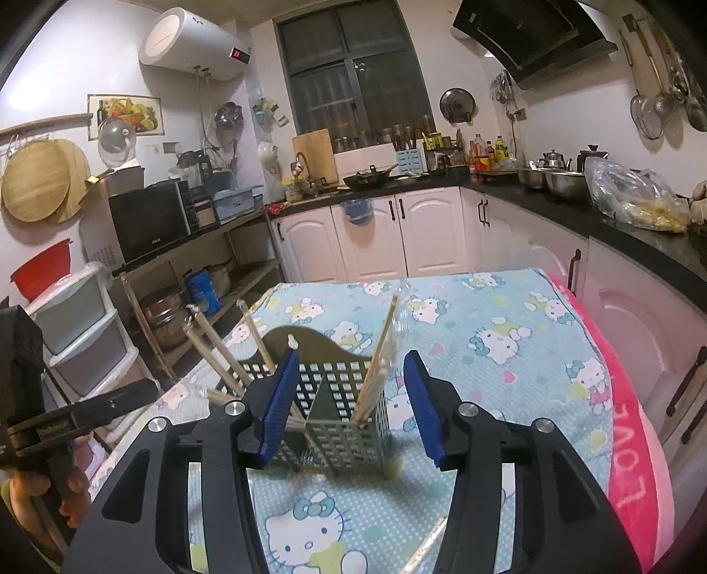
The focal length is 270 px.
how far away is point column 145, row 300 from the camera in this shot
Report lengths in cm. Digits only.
89.2
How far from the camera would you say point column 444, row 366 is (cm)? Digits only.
38.5
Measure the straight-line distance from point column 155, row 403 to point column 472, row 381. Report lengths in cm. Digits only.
56.3
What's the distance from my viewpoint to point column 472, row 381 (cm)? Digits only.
34.0
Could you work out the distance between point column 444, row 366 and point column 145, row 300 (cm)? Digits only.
112.0
